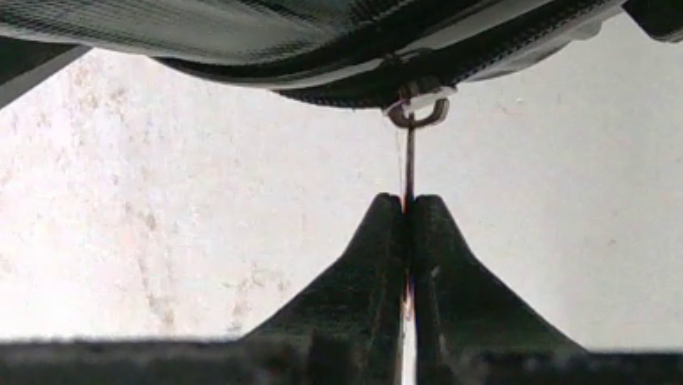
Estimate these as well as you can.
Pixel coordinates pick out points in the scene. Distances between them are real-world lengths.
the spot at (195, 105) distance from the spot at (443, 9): 8 in
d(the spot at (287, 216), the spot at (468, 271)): 8 in
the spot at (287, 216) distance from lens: 12 in
